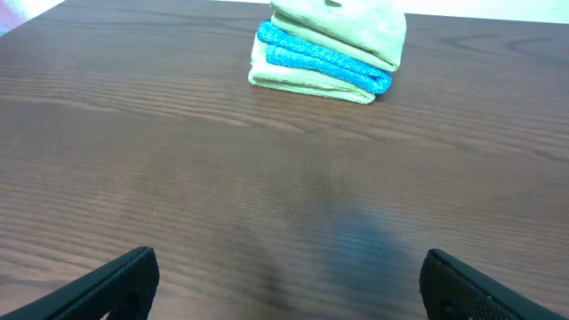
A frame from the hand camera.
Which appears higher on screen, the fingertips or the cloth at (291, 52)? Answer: The cloth at (291, 52)
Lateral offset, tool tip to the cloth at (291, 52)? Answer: Right by 0.5cm
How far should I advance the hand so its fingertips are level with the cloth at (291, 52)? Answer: 27.0cm
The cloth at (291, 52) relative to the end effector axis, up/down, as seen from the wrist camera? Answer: Up by 3.9cm
